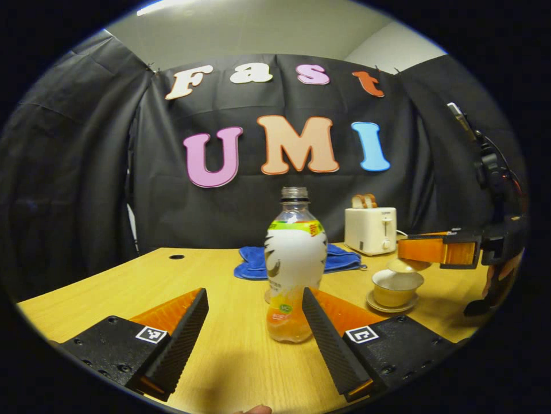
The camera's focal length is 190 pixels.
What is the distance between the camera and the teacup at 398,287? In inches, please. Leave out the unit.
=> 7.7
What is the distance between the camera and the surface at 365,269? In inches, please. Leave out the unit.
=> 15.3
What is the distance between the camera and the surface at 233,204? In inches, please. Leave out the unit.
=> 28.3
What is the distance between the camera and the surface at 371,255? In inches, please. Leave out the unit.
=> 19.6
What is the distance between the camera and the surface at 194,174? In inches, please. Leave out the unit.
=> 27.5
What is the distance between the camera and the surface at 154,196? In inches, please. Leave out the unit.
=> 26.0
please estimate depth for the surface at 165,96
In inches, please. Leave out the unit.
=> 26.6
What's the z-distance of the surface at 301,169 from the camera? In inches, please. Leave out the unit.
=> 29.9
